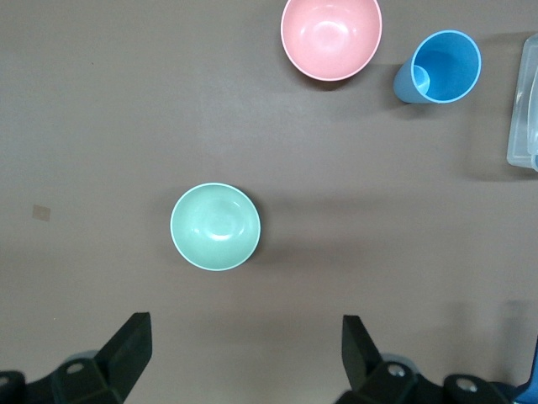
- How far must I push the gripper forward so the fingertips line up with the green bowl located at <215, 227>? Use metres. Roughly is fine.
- About 0.37 m
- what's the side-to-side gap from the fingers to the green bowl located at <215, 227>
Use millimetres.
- 77 mm to the left
